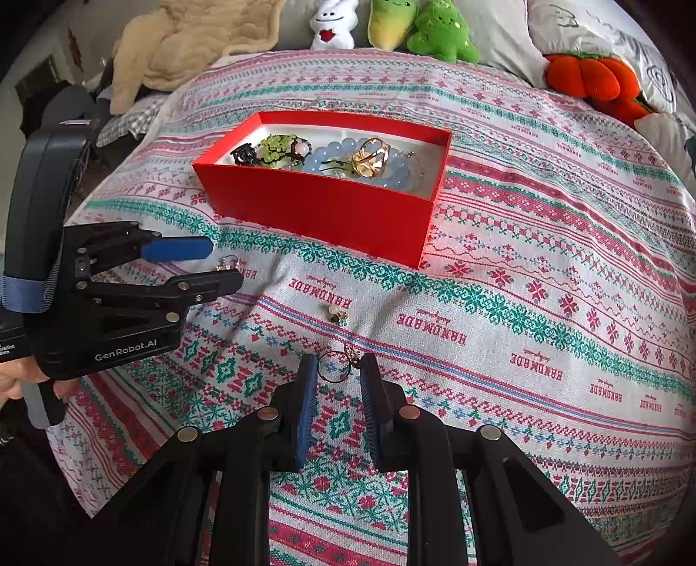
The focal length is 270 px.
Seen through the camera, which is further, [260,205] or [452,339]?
[260,205]

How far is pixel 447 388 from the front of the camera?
126mm

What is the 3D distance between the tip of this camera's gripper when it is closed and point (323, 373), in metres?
0.018

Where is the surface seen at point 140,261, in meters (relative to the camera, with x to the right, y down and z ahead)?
(-0.187, -0.030, 0.198)

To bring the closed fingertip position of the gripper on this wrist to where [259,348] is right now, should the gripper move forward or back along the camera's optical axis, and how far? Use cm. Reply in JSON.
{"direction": "forward", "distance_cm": 2.1}

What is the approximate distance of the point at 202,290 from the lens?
0.471ft

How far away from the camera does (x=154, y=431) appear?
11.7cm

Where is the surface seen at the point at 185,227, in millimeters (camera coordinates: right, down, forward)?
(-138, -59, 204)

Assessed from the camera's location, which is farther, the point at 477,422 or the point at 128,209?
the point at 128,209

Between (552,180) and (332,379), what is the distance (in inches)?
10.93

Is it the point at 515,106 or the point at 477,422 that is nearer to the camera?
the point at 477,422

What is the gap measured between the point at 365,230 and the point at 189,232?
0.155m

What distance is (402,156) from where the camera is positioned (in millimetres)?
172

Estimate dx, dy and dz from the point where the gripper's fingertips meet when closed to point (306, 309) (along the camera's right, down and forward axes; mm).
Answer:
(-22, -27, 32)

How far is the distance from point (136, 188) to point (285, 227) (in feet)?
0.757

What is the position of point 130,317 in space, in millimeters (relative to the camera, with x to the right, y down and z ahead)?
(-105, 12, 103)

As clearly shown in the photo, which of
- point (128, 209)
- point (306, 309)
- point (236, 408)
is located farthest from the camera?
point (128, 209)

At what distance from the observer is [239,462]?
0.054 metres

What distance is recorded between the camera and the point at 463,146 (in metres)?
0.214

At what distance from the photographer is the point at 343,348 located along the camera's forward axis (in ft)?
0.486

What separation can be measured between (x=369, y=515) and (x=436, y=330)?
0.103 metres

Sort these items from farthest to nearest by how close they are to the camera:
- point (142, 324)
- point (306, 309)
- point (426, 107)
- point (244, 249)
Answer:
point (426, 107)
point (244, 249)
point (306, 309)
point (142, 324)

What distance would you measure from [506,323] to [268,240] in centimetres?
16.6

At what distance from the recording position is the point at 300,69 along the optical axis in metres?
0.349

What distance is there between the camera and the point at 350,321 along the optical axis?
0.156m

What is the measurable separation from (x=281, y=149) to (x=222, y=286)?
4.62 inches

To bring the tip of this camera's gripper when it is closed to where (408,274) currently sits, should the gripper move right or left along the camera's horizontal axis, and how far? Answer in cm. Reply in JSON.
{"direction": "right", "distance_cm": 4.0}
